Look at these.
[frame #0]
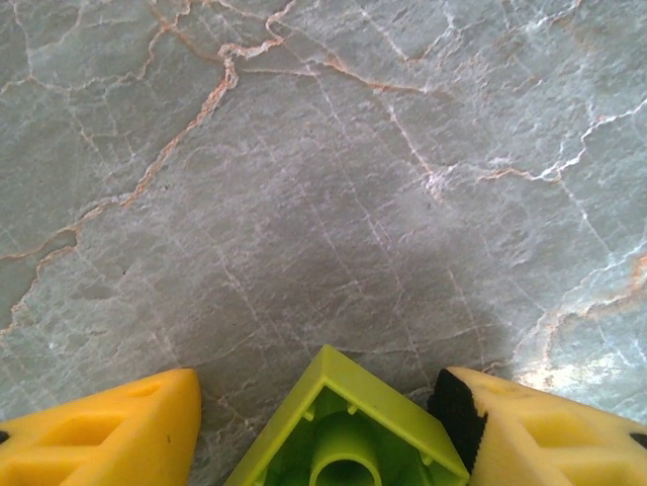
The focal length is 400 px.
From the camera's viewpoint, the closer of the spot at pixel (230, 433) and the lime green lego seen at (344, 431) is the lime green lego seen at (344, 431).
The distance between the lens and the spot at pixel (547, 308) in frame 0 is 8.9cm.
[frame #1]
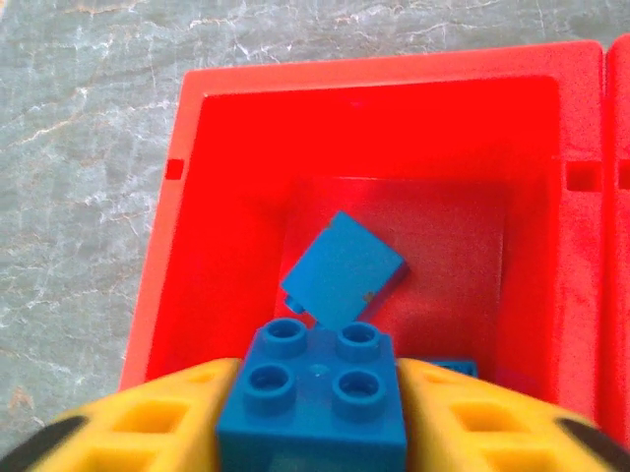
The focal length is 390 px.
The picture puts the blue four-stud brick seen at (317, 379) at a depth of 7.7cm.
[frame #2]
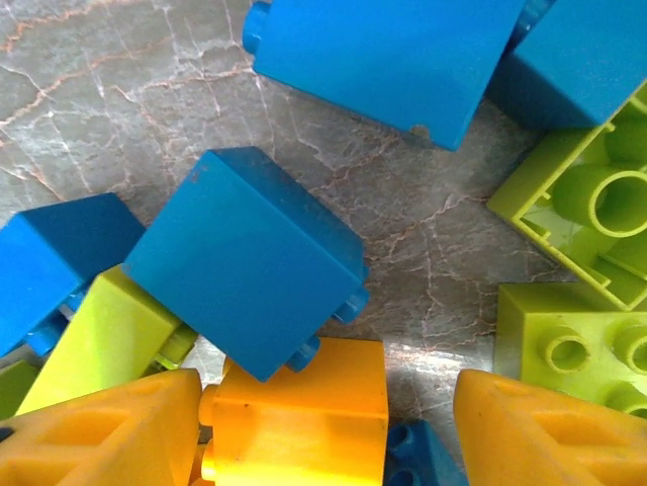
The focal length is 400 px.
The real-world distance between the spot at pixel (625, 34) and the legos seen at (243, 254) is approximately 7.3cm.
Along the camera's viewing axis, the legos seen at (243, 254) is 7.6cm out.
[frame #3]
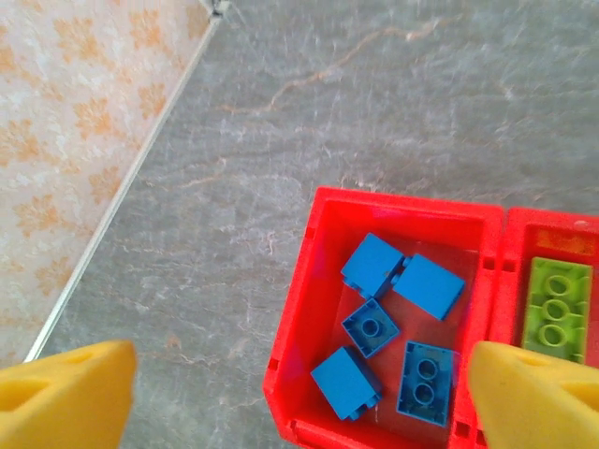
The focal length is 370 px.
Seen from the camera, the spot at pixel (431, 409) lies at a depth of 24.0cm.
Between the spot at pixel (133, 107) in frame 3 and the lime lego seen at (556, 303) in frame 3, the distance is 53.8cm.
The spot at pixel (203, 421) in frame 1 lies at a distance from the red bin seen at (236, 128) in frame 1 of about 9.8cm.
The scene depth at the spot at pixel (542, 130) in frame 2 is 9.4cm.
